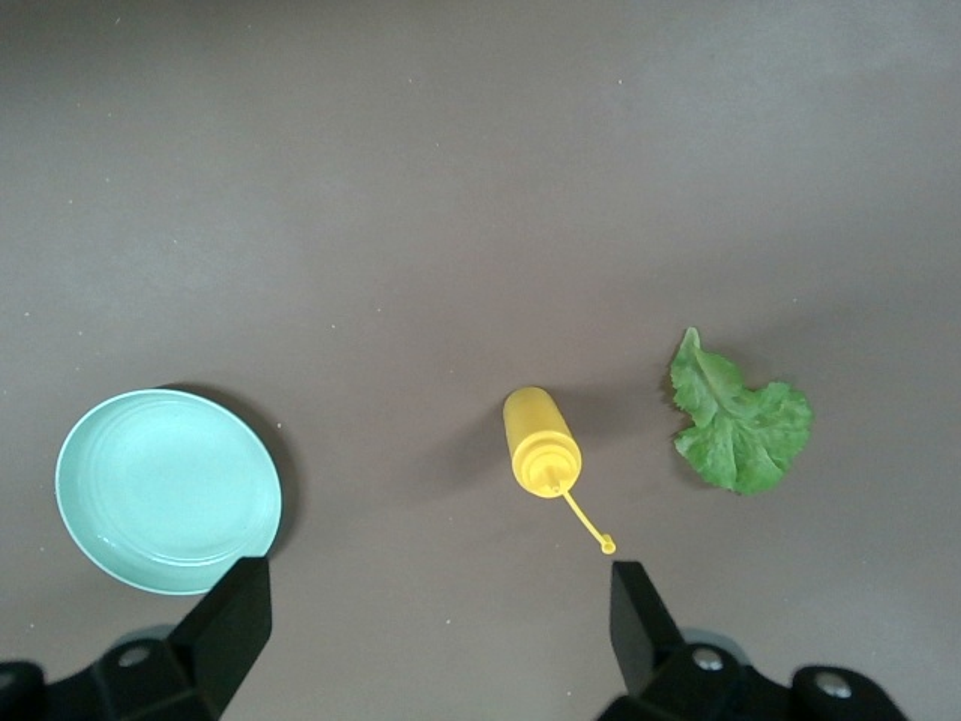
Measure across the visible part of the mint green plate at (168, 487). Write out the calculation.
Real size ≈ 19.6 cm
Opposite edges: (78, 546), (252, 434)
Size in the image = √((252 − 78)² + (546 − 434)²) = 207 px
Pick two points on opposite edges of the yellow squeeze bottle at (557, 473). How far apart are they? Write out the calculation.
Real size ≈ 4.3 cm
Opposite edges: (522, 487), (581, 465)
Size in the image = √((581 − 522)² + (487 − 465)²) = 63 px
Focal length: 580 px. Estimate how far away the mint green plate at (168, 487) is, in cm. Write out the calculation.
Depth = focal length × real size ÷ size in the image = 580 × 19.6 ÷ 207 = 54.9 cm
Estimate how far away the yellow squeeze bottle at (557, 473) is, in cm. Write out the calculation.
Depth = focal length × real size ÷ size in the image = 580 × 4.3 ÷ 63 = 39.6 cm
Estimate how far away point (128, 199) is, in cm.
48.8
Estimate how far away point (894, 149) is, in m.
0.494
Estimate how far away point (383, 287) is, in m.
0.508
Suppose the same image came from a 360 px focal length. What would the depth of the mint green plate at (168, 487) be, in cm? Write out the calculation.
Depth = focal length × real size ÷ size in the image = 360 × 19.6 ÷ 207 = 34.1 cm
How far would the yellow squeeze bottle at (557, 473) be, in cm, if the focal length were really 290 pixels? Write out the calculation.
Depth = focal length × real size ÷ size in the image = 290 × 4.3 ÷ 63 = 19.8 cm
